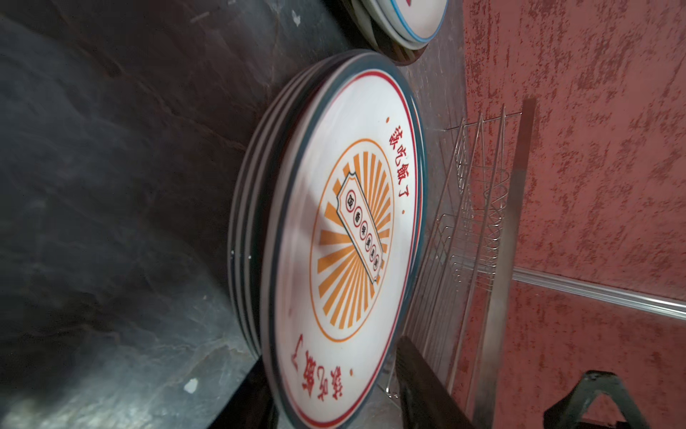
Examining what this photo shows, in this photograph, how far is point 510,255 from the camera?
234mm

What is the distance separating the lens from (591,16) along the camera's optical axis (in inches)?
14.14

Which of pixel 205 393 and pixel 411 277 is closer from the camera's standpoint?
pixel 205 393

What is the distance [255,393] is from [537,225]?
2.742 feet

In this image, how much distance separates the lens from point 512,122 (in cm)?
51.6

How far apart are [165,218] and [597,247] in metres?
0.93

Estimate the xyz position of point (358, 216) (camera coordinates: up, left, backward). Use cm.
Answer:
(-0.2, -1.1, -15.1)

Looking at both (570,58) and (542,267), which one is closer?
(570,58)

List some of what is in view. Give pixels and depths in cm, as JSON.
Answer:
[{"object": "top sunburst plate", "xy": [345, 229], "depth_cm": 13.9}]

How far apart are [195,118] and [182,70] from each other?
17 mm

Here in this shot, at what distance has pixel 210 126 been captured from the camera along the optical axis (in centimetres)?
10.5

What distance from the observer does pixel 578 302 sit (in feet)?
2.45

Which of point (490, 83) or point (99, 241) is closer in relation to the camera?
point (99, 241)

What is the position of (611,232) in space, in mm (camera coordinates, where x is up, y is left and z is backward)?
(-43, -662, -587)

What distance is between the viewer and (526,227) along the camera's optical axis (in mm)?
702

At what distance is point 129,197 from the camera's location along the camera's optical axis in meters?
0.09

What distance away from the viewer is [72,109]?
0.238 ft

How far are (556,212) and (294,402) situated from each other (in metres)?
0.78
